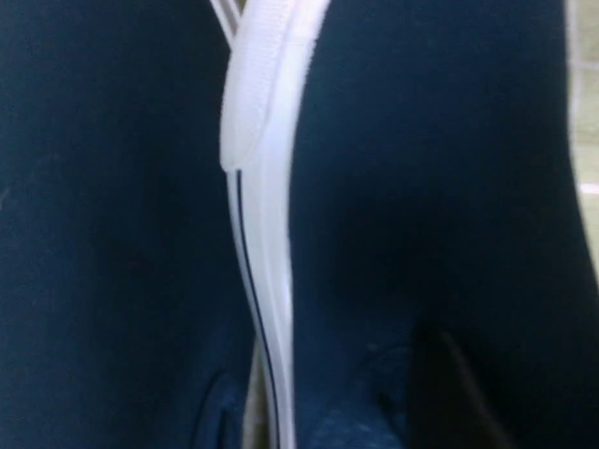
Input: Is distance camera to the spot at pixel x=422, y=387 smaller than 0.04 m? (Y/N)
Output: N
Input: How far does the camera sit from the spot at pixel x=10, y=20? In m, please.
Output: 0.129 m
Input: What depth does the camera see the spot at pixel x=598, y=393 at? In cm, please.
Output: 9.7 cm
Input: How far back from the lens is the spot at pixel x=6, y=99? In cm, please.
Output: 12.8 cm
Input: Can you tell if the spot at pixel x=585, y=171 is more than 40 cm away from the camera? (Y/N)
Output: N
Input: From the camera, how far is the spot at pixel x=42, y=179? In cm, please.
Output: 12.5 cm
